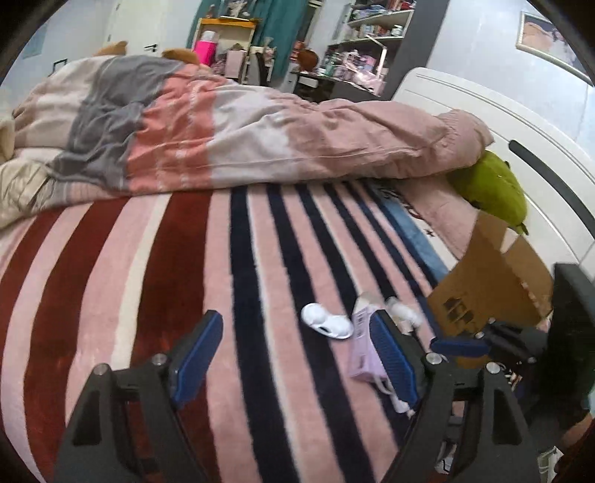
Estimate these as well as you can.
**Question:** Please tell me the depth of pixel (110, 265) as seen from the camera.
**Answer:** 21.3cm.

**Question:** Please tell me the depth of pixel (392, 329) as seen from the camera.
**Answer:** 9.5cm.

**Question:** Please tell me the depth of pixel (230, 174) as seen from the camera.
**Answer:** 38.1cm.

